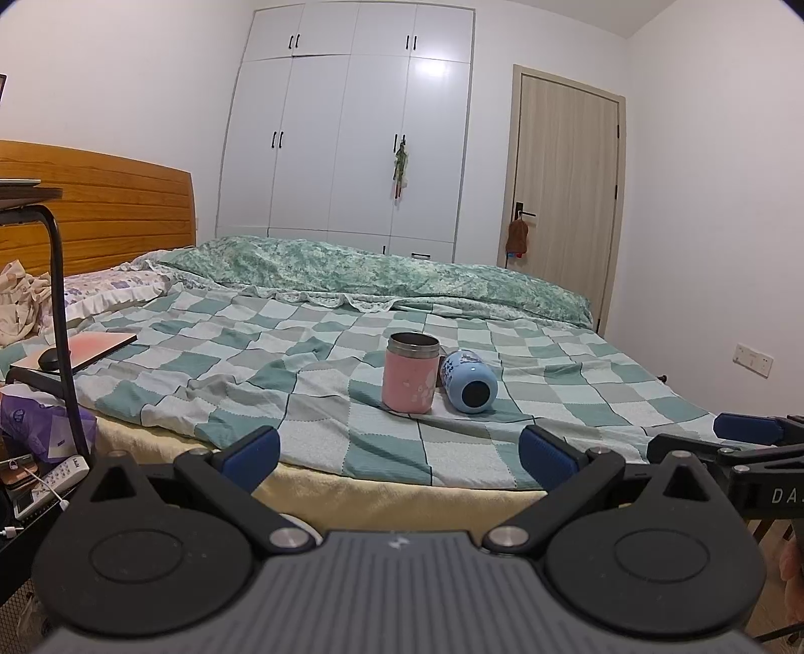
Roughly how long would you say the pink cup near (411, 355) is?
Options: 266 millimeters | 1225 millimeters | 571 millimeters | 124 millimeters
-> 124 millimeters
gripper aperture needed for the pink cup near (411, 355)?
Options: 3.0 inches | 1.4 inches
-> 3.0 inches
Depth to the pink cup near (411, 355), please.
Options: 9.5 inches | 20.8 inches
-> 20.8 inches
